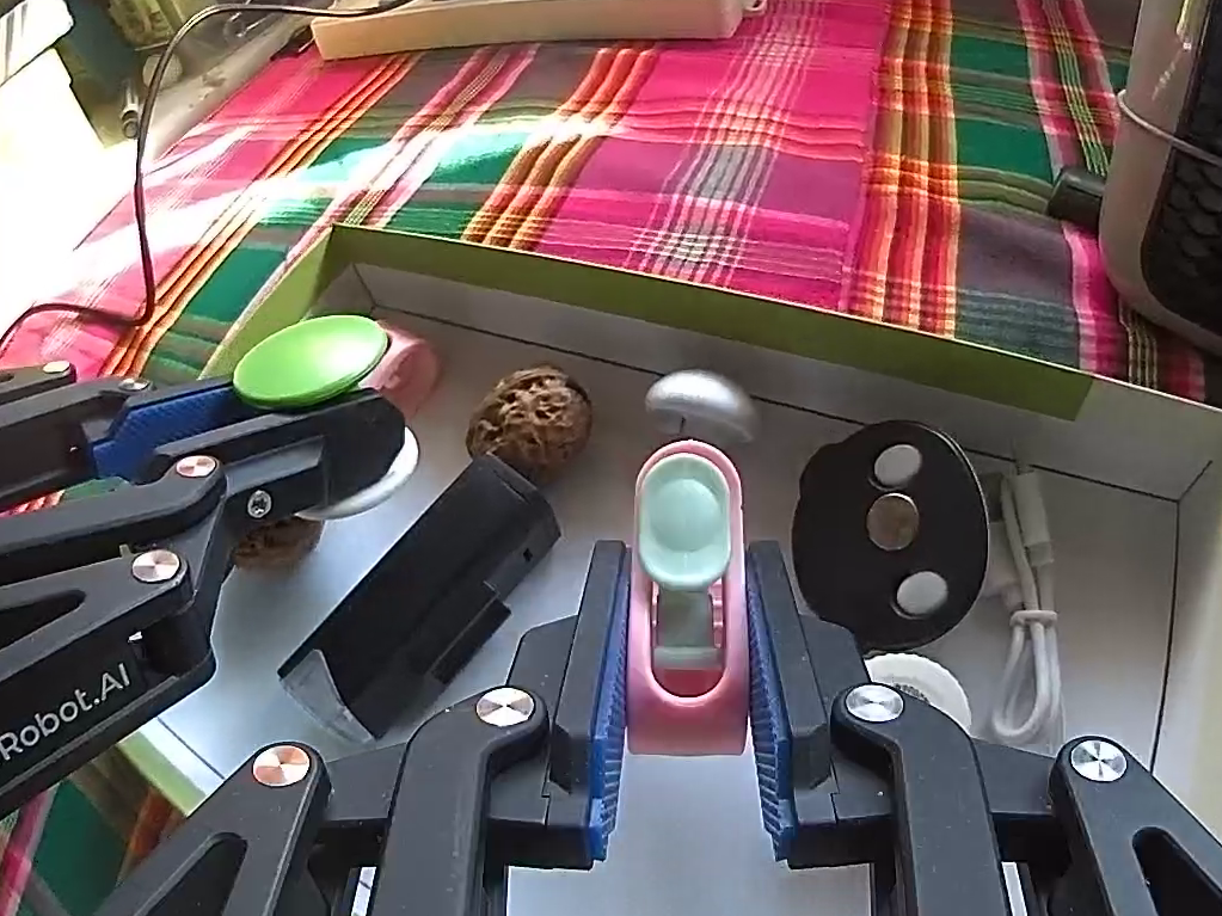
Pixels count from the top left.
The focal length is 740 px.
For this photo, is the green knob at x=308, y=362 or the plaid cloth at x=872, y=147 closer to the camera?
The green knob

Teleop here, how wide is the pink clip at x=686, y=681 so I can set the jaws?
Approximately 1.7 cm

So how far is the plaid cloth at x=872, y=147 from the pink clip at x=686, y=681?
Approximately 20.5 cm

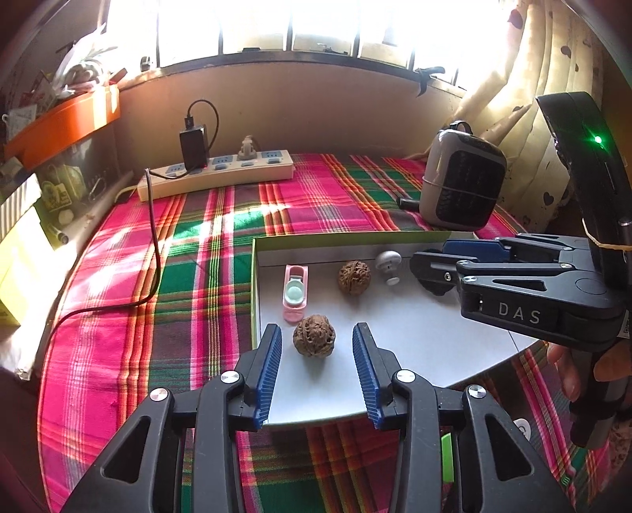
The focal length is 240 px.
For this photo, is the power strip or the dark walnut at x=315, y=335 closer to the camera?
The dark walnut

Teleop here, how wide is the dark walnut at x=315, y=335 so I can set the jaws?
Approximately 2.8 cm

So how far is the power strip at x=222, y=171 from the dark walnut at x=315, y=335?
Approximately 28.8 cm

